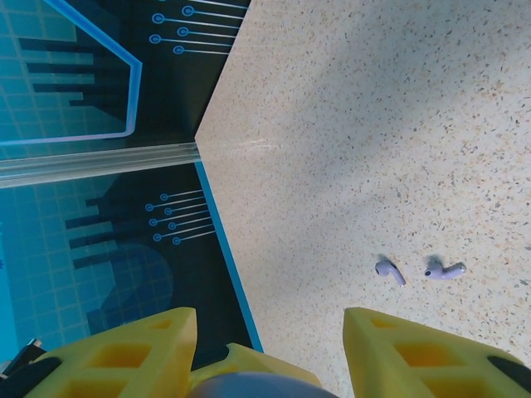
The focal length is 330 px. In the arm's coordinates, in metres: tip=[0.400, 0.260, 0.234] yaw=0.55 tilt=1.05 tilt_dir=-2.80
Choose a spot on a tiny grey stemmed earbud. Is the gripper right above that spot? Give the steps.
Tiny grey stemmed earbud: pixel (384, 267)
Spot straight below the gripper: right of the image
Offset right in the image ≈ -0.131 m
Offset up in the image ≈ -0.098 m
Image right, in the arm's axes = (cos(yaw), sin(yaw)) = (cos(0.55), sin(0.55)) = (0.853, 0.523)
Image up, in the arm's axes = (-sin(yaw), cos(yaw)) = (-0.523, 0.853)
Move = offset right × image right + offset up × image up = -0.131 × (0.853, 0.523) + (-0.098) × (-0.523, 0.853) = (-0.060, -0.152) m
Target = tip + move = (0.400, 0.260) + (-0.060, -0.152) = (0.340, 0.108) m
Distance to move = √((-0.060)² + (-0.152)²) = 0.163 m
Lined up (within 0.02 m)? 0.163 ≥ 0.02, so no
